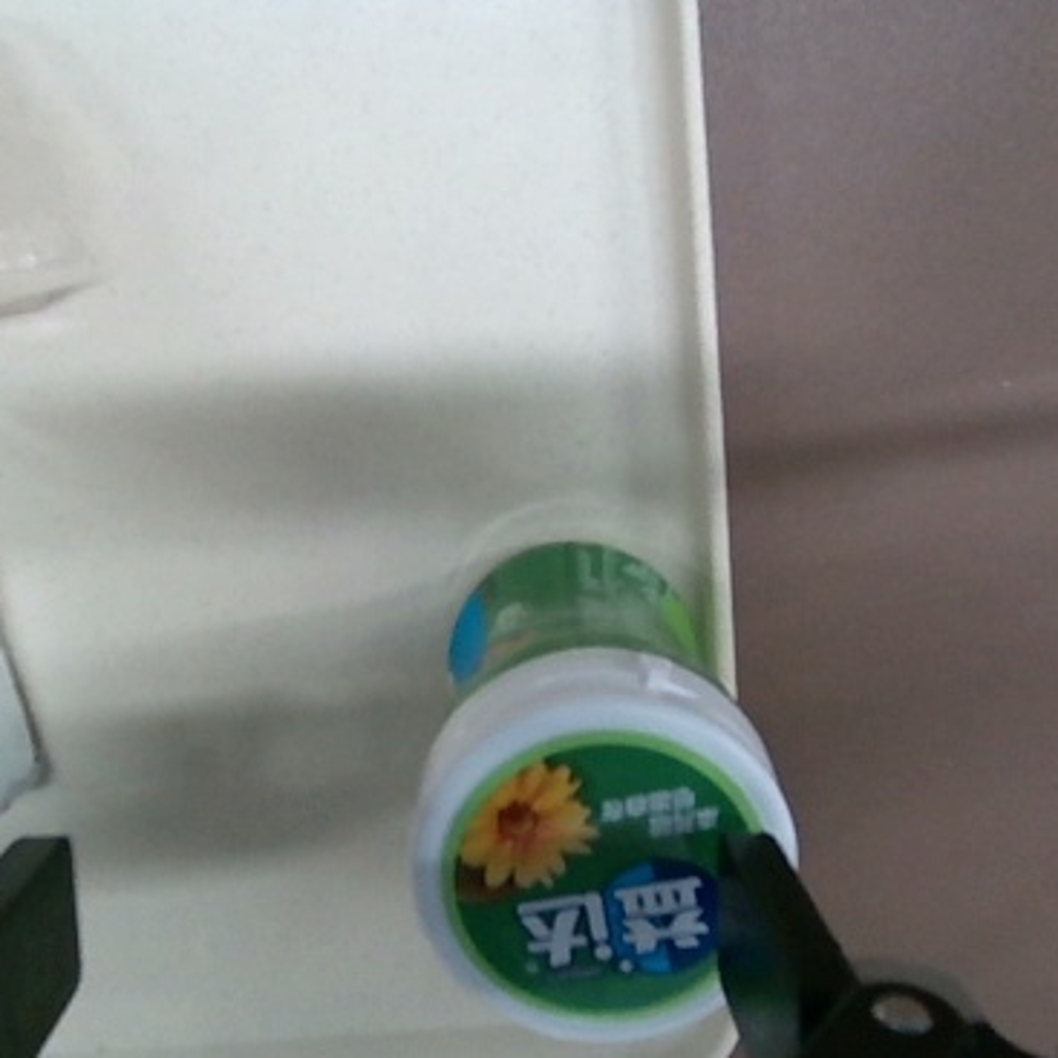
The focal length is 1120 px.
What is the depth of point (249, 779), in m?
0.241
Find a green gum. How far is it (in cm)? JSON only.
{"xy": [598, 851], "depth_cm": 15.3}
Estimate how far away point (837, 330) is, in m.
0.219
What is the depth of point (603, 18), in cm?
20.6
